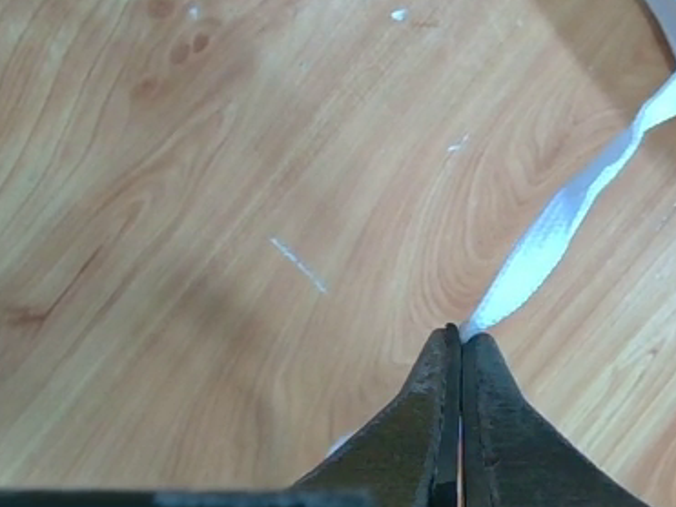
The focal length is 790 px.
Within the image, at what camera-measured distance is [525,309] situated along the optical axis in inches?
9.80

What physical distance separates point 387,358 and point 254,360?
4.0 centimetres

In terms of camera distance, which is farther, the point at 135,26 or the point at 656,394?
the point at 656,394

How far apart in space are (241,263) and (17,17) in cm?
7.5

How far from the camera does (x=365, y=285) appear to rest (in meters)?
0.226

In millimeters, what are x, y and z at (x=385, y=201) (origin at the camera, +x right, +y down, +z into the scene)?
(14, -14, 220)

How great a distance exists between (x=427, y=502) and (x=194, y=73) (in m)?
0.142

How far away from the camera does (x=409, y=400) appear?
0.106 metres

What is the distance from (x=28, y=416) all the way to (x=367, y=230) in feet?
0.315

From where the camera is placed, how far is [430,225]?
22.7 centimetres

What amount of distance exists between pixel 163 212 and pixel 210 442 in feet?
0.220

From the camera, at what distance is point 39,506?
0.122 feet

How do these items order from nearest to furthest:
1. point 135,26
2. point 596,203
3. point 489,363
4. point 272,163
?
point 489,363
point 135,26
point 272,163
point 596,203

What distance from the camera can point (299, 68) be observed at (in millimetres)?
201

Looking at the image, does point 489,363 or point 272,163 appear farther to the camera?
point 272,163

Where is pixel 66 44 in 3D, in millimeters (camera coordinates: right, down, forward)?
(-58, -45, 183)

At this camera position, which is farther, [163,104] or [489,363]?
[163,104]

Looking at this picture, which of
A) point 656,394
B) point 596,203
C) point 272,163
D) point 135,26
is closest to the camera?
point 135,26

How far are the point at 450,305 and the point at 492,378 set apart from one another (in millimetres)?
125

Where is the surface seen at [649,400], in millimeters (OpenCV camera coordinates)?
(117, 56, 283)

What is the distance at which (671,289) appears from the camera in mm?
269

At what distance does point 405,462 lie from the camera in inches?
3.36

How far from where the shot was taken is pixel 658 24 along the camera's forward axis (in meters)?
0.232
